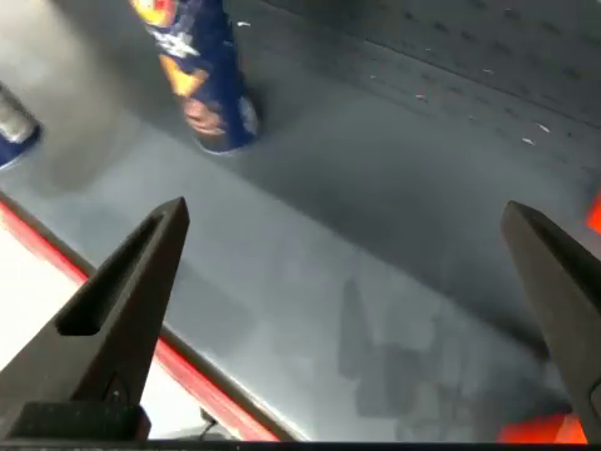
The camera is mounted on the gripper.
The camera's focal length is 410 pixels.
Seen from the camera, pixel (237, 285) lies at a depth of 13.1 in.
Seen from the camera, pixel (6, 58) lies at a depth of 20.4 in.
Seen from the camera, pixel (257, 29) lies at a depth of 18.6 in.
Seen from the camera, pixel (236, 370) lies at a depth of 11.8 in.
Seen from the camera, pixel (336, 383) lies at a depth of 11.3 in.
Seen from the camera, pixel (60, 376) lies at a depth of 2.7 in.
